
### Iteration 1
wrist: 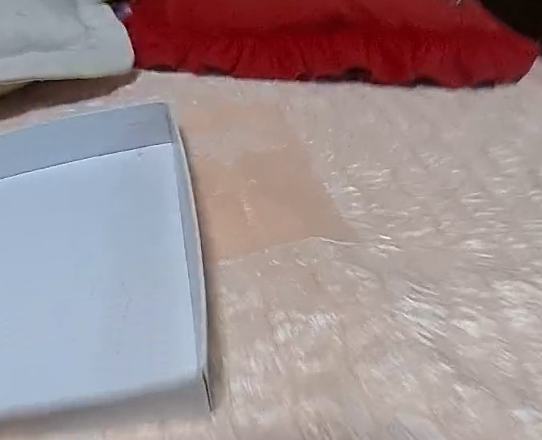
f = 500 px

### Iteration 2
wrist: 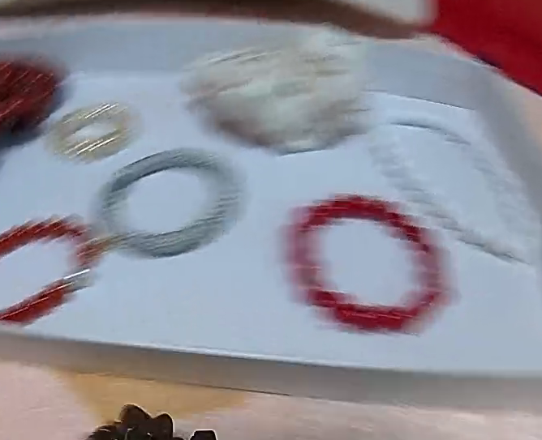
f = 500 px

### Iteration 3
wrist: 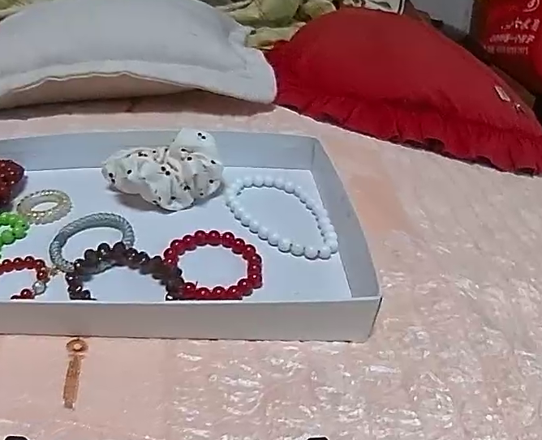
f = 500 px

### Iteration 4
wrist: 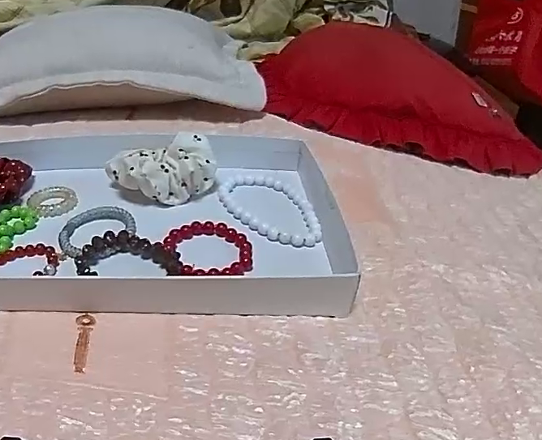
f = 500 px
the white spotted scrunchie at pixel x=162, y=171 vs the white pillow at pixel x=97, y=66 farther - the white pillow
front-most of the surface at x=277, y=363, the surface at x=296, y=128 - the surface at x=277, y=363
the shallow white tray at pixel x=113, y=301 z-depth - 29.3 centimetres
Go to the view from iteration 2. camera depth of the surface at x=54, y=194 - 20.9 centimetres
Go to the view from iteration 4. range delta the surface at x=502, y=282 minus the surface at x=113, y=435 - 15.6 centimetres
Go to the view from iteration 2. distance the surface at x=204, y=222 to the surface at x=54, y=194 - 7.1 centimetres
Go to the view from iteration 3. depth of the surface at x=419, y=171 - 48.3 centimetres
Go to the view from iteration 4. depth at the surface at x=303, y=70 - 64.3 centimetres
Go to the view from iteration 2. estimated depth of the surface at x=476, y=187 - 24.2 centimetres
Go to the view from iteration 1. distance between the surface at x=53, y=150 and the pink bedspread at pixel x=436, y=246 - 25.1 centimetres
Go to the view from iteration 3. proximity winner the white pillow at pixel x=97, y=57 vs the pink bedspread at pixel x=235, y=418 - the pink bedspread
